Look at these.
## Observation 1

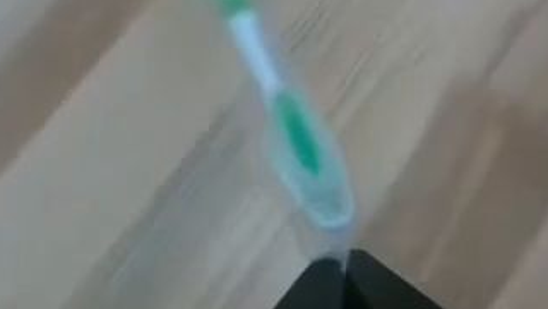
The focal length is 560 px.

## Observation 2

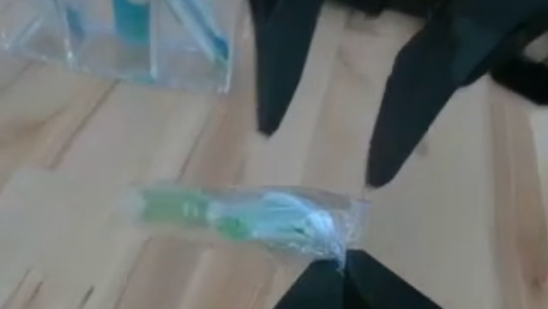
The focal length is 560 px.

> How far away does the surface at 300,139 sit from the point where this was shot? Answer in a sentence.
From the lens, the surface at 300,139 is about 417 mm away.
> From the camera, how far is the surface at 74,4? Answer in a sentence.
The estimated depth of the surface at 74,4 from the camera is 443 mm.
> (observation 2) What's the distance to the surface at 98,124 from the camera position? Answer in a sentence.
As far as I can tell, the surface at 98,124 is 399 mm from the camera.
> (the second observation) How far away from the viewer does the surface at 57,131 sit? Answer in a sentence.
Relative to the camera, the surface at 57,131 sits at a depth of 389 mm.
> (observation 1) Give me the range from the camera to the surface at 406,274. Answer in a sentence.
Relative to the camera, the surface at 406,274 sits at a depth of 132 mm.
